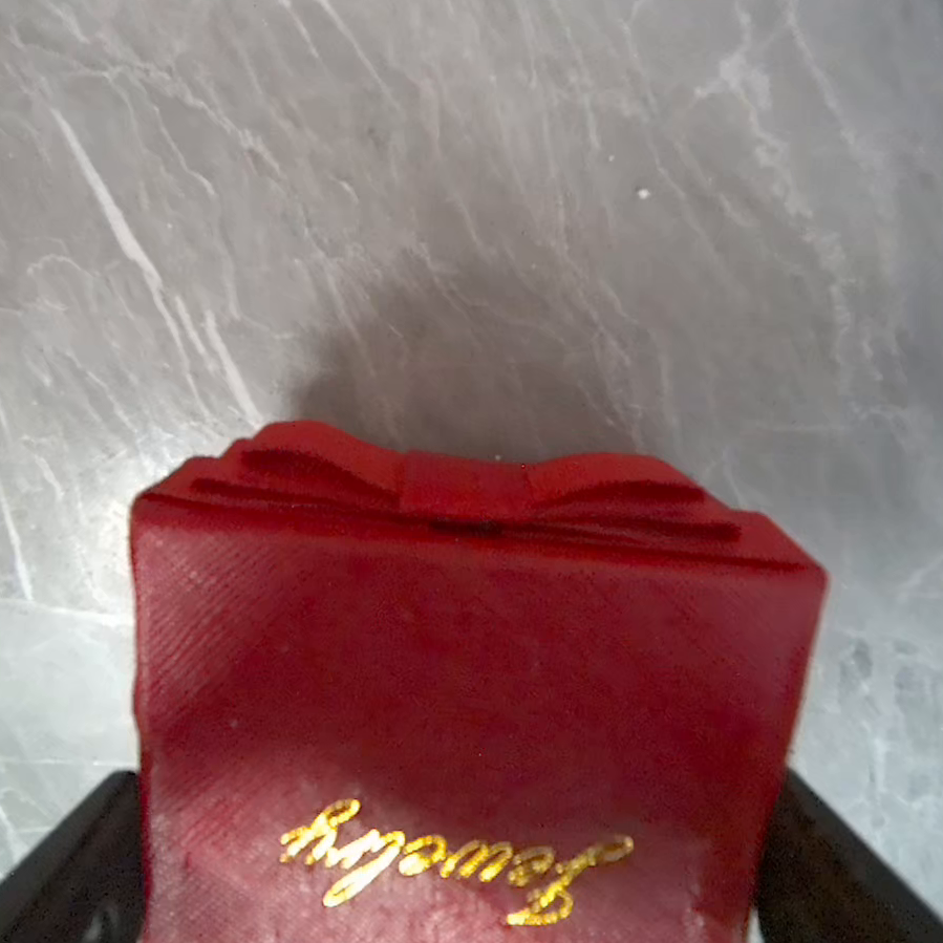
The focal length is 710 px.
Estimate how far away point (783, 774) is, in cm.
8.7
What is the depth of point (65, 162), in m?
0.125
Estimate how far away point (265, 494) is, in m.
0.086
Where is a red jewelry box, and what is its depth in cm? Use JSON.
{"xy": [468, 654], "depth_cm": 8.3}
